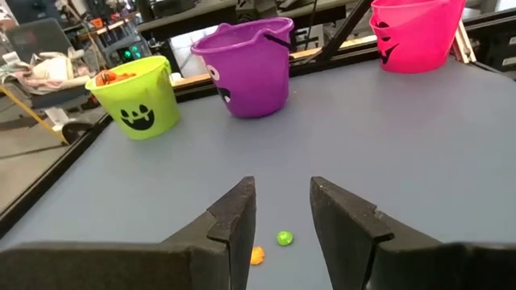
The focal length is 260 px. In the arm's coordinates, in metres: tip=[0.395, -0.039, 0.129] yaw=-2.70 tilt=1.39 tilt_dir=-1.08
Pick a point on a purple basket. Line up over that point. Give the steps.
Purple basket: at (243, 52)
Going straight down, the gripper lands: below the picture
Error right in the picture ≈ -0.035 m
Error up in the picture ≈ 0.292 m
Picture right, in the arm's axes = (cos(yaw), sin(yaw)) = (cos(-2.70), sin(-2.70)) = (-0.904, -0.427)
Picture up, in the arm's axes = (-sin(yaw), cos(yaw)) = (0.427, -0.904)
Move = error right × picture right + error up × picture up = -0.035 × (-0.904, -0.427) + 0.292 × (0.427, -0.904) = (0.156, -0.249) m
Goal = tip + move = (0.395, -0.039) + (0.156, -0.249) = (0.551, -0.288) m
Length of the move = √(0.156² + (-0.249)²) = 0.294 m
Lined up already (within 0.02 m)? 0.294 ≥ 0.02, so no
